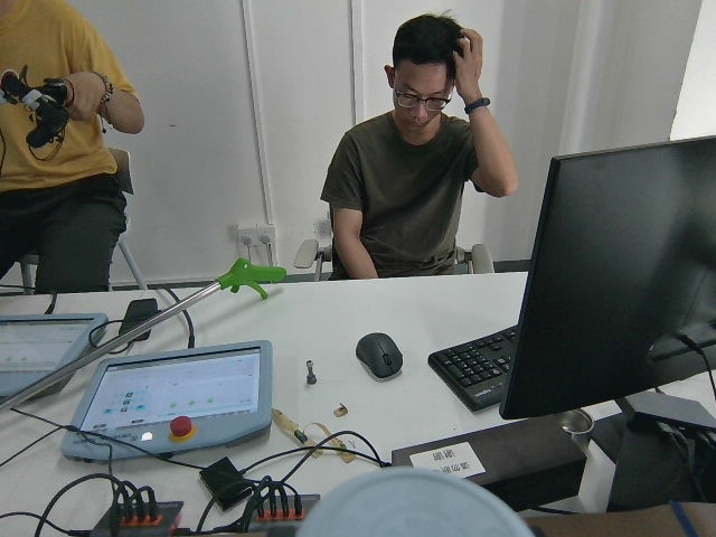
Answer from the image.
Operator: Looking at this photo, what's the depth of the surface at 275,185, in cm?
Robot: 234 cm
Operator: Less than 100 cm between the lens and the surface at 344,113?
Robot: No
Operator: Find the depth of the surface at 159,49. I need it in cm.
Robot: 204 cm
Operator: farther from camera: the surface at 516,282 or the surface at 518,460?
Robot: The surface at 516,282
